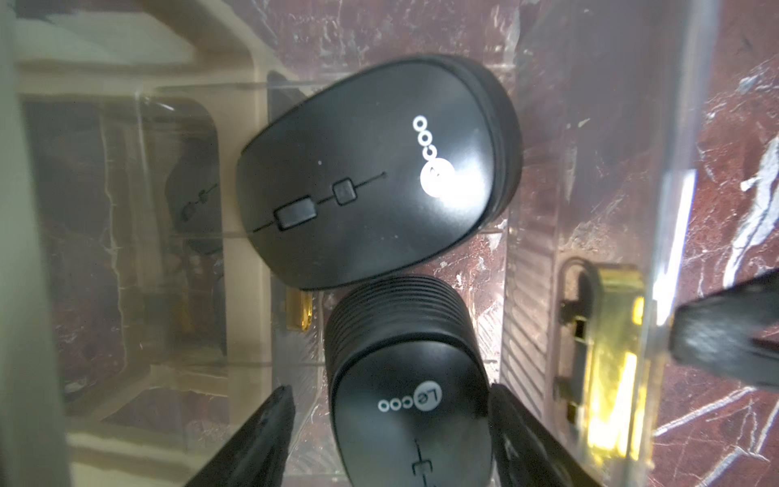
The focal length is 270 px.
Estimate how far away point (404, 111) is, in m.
0.080
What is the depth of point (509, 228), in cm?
18.7
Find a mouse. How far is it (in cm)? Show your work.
Pixel: (407, 378)
Endpoints: (328, 388), (486, 378)
Size in the image = sqrt((486 - 328)^2 + (388 - 378)^2) = 158 px
True size: about 5.3 cm
Depth = focal length * true size / size in the image = 270 * 5.3 / 158 = 9.1 cm
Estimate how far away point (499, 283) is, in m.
0.193
